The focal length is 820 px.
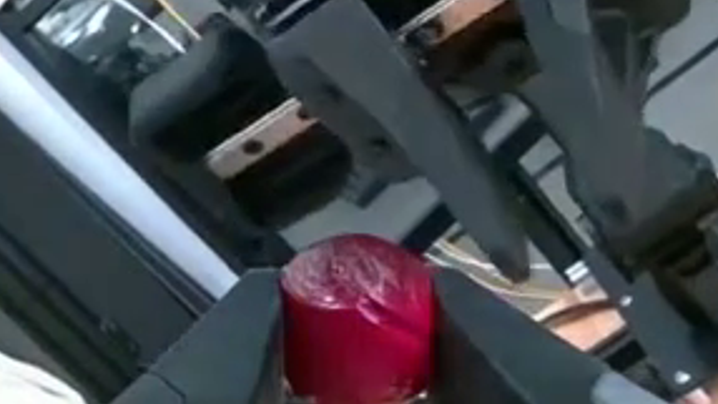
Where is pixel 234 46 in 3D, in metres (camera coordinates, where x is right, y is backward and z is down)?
(-0.034, -0.217, -0.042)

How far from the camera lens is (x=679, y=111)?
8.807 feet

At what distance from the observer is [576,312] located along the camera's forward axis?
2.416 feet

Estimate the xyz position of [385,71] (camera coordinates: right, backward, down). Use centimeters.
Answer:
(0.6, -18.9, -3.0)

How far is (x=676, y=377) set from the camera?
22.73 inches

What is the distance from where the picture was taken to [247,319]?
3.38 inches

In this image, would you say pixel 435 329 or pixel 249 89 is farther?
pixel 249 89

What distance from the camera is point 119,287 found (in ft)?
10.487

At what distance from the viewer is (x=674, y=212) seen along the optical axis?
1.815 ft

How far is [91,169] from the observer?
3.530m

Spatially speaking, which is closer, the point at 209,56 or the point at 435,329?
the point at 435,329

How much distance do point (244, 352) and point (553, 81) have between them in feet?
0.355

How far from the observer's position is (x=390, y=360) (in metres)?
0.095

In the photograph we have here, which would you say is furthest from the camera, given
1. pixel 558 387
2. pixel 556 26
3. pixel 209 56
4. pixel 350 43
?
pixel 209 56

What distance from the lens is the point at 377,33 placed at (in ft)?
0.624

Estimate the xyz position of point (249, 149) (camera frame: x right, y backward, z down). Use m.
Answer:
(-0.032, -0.231, -0.015)

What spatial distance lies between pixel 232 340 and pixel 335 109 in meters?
0.131

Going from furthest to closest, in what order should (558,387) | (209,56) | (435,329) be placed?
(209,56) → (435,329) → (558,387)

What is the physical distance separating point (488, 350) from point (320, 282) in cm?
2.4

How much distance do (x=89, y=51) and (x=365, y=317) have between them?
12.456 feet

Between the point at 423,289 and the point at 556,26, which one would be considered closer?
the point at 423,289

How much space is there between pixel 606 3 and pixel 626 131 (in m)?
0.044

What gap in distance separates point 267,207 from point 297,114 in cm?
3.4
